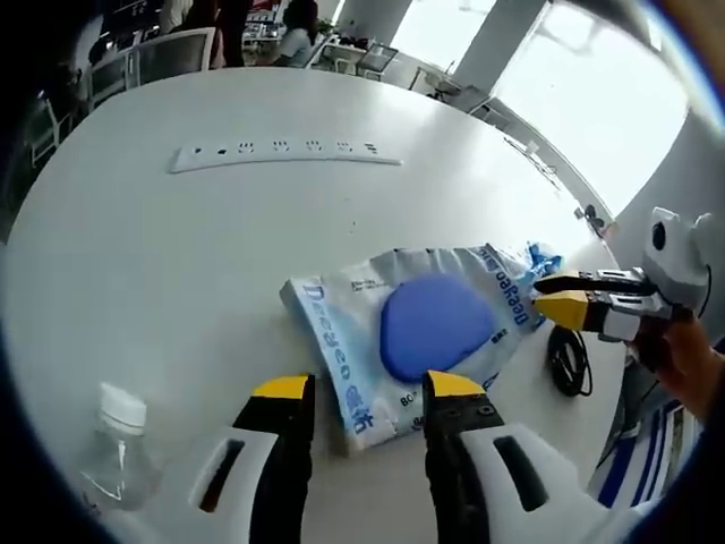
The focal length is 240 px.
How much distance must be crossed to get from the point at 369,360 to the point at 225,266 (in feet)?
0.387

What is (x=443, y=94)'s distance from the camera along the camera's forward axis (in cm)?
209.9

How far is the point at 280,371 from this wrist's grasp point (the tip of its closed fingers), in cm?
5.2

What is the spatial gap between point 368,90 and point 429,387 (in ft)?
2.377

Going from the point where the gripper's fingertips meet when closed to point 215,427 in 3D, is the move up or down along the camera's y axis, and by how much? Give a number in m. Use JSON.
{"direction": "down", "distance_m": 0.039}

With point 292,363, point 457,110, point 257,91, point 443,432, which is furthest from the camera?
point 457,110

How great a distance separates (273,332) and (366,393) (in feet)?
0.224

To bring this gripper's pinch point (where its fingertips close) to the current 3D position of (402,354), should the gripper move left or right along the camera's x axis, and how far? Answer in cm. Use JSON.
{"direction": "right", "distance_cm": 2.4}

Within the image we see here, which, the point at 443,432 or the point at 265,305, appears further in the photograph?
the point at 265,305

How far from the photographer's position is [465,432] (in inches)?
2.39

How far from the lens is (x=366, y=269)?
0.583 ft

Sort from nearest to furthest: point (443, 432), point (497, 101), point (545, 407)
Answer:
point (443, 432) < point (545, 407) < point (497, 101)

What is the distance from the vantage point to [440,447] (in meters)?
0.061

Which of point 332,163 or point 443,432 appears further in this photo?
point 332,163

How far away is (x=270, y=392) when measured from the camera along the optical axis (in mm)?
84

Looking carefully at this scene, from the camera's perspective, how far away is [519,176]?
0.572 metres

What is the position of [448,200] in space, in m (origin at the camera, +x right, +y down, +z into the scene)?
(0.105, -0.094, 0.300)

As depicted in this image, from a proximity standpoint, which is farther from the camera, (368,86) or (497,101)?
(497,101)

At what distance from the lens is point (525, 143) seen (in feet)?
5.586

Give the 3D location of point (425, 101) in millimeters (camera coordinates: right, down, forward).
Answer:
(205, -618, 703)

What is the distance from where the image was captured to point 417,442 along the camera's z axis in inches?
4.98

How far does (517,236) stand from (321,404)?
0.360m

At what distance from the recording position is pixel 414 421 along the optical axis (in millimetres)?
126

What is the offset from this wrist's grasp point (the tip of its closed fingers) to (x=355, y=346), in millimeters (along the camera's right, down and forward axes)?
(-6, -4, 17)

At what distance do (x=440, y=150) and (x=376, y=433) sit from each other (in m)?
0.457

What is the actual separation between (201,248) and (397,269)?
0.505 ft

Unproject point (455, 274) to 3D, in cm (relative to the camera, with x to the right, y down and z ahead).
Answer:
(7.9, 0.4, 20.8)
